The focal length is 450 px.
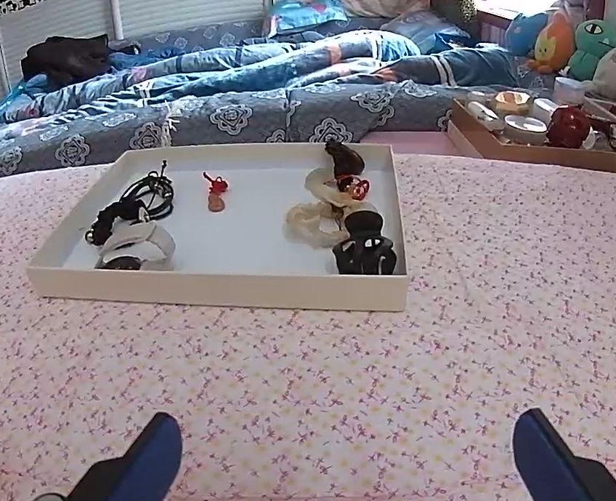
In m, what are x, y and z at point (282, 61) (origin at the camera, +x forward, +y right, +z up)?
(1.379, -0.090, 0.621)

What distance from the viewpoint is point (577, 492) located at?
68 millimetres

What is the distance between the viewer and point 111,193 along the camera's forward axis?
0.497m

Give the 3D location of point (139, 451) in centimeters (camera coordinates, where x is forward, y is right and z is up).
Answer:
(9.0, -4.0, -4.5)

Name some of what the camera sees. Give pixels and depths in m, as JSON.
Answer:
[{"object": "white tray", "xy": [213, 294], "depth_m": 0.334}, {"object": "cream scrunchie", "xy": [315, 228], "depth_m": 0.397}]

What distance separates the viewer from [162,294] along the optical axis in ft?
1.117

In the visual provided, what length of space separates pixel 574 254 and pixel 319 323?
259 mm

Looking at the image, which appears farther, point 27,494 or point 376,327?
point 376,327

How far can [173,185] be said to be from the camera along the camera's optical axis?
51.0 centimetres

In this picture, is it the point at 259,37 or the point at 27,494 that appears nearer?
the point at 27,494

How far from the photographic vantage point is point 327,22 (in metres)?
2.152

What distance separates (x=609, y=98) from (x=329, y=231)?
0.914 meters

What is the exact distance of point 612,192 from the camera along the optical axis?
467mm

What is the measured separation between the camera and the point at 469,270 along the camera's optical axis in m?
0.362

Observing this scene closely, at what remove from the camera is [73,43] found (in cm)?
205.7

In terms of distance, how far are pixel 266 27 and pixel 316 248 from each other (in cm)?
220.1

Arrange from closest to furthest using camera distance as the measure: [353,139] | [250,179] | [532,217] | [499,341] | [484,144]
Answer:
[499,341] < [532,217] < [250,179] < [484,144] < [353,139]

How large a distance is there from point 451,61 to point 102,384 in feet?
3.460
